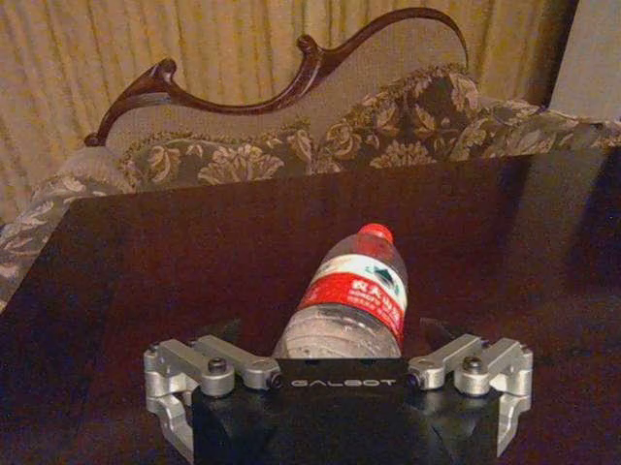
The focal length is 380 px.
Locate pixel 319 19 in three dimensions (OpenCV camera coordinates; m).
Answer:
(0.040, -1.147, 2.004)

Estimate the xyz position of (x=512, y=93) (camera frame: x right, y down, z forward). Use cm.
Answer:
(136.4, -97.7, 257.9)

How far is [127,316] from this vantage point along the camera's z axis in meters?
0.281

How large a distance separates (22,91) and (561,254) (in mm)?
2251

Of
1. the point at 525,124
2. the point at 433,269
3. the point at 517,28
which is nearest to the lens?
the point at 433,269

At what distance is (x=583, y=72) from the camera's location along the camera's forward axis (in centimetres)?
202.8

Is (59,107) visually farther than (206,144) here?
Yes

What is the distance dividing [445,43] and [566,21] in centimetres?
134.1

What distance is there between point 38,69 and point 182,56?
2.144ft

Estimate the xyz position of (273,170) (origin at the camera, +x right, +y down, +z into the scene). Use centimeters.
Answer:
(-14.7, -25.4, 144.8)

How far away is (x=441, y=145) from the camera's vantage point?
157.6cm

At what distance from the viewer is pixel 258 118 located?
1577 mm

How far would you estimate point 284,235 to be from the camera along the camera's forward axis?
0.399 metres

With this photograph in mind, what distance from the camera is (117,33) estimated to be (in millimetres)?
1787

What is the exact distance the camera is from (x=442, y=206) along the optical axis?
45.1 cm

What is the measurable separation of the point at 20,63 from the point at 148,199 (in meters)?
1.845

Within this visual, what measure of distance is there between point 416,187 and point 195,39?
1.816 metres

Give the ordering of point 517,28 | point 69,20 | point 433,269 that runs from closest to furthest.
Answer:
point 433,269
point 69,20
point 517,28

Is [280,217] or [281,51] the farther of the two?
[281,51]

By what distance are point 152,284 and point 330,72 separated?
1544 mm

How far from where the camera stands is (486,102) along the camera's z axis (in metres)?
1.649

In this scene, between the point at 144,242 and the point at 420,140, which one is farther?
the point at 420,140

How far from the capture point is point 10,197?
1953mm
